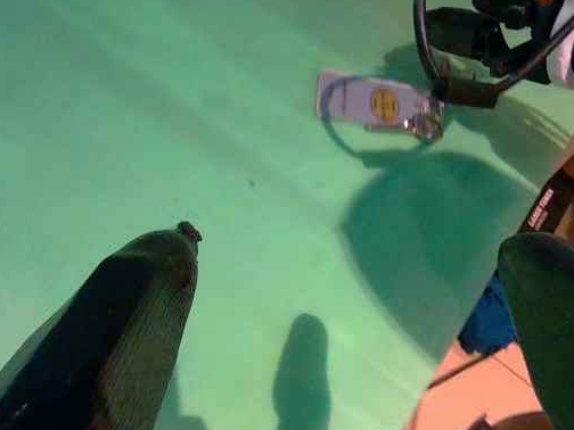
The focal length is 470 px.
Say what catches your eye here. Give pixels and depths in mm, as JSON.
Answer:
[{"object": "yellow disc", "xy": [390, 106], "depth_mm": 325}]

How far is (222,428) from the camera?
189 millimetres

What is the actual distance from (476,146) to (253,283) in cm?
19.4

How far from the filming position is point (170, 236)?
0.096 metres

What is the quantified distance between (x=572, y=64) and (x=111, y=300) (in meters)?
0.267

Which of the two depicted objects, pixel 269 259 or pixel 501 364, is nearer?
pixel 269 259

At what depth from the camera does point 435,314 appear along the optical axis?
0.236m

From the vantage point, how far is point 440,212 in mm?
277

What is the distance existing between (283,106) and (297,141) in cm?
3.3

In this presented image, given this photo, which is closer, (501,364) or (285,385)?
(285,385)

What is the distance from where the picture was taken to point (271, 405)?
0.197 m

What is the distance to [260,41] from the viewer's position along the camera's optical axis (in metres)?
0.350

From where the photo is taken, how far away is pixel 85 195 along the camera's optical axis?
245 millimetres

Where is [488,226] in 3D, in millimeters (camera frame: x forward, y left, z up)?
(277, -124, -7)

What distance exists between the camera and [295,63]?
1.117 ft

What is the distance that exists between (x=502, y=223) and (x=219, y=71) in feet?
0.700

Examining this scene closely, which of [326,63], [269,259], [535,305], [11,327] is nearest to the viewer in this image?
[535,305]

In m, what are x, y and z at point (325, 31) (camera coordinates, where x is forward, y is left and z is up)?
(0.374, -0.031, 0.150)
